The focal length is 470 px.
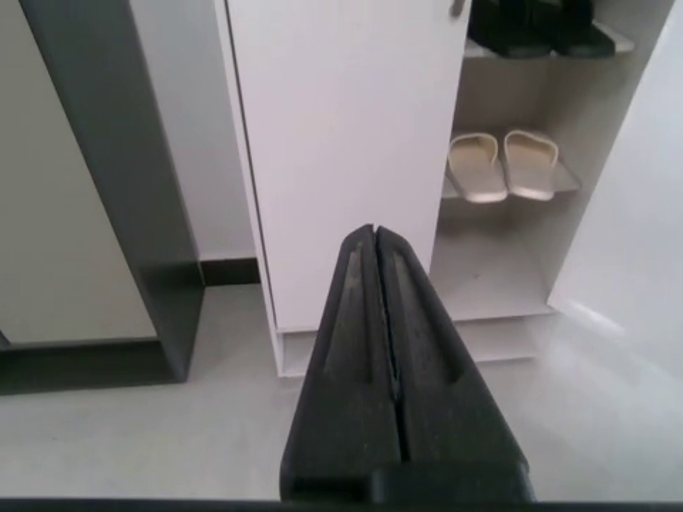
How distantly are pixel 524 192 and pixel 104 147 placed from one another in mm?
438

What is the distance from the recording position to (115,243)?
0.483m

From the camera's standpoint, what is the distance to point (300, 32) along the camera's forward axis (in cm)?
37.0

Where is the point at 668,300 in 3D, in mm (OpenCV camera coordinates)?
(357, 49, 507)

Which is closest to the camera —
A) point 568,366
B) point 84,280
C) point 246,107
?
point 246,107

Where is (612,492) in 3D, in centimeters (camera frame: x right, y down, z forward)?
(33.1, 29.0, 56.3)

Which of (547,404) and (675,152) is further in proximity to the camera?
(547,404)

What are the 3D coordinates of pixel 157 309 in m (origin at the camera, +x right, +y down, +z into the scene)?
(-0.224, 0.065, 0.563)

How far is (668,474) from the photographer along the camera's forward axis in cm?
57.8

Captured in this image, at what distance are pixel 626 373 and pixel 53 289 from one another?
0.765 meters

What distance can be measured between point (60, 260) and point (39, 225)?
0.155 ft

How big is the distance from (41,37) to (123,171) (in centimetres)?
15.6

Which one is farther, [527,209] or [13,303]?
[527,209]

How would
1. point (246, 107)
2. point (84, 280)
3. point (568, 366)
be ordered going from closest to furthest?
point (246, 107) → point (84, 280) → point (568, 366)

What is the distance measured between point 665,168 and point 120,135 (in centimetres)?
54.8

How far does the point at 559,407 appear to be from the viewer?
636 mm

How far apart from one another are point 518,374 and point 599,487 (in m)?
0.165

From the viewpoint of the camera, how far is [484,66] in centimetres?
60.9

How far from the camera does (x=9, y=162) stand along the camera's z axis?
414 millimetres

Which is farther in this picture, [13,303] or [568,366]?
[568,366]

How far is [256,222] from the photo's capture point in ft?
1.591

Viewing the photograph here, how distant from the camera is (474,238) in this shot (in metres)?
0.717

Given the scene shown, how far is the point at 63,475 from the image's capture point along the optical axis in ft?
1.856
